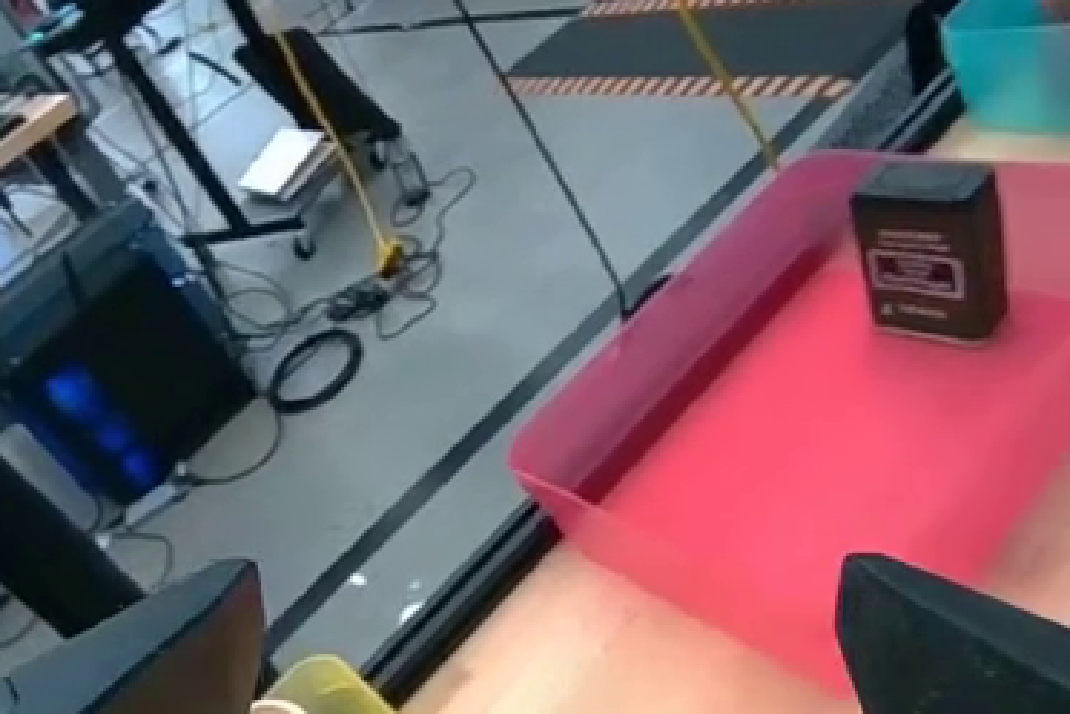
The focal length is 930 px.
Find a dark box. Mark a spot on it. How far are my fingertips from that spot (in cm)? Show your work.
Where the fingertips would meet: at (538, 607), depth ~ 11.0 cm
Dark box: at (925, 205), depth ~ 40.9 cm
Ahead = object depth - fingertip depth = 40.9 - 11.0 = 29.9 cm
Right of the fingertips ~ 19.9 cm
Down from the fingertips ~ -12.5 cm
Distance = sqrt(ahead**2 + right**2 + down**2) = sqrt(29.9**2 + 19.9**2 + (-12.5)**2) = 38.0 cm
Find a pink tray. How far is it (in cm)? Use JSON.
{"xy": [767, 440], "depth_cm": 45.8}
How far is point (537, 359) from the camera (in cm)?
211.9
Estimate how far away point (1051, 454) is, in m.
0.369
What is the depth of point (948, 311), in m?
0.440
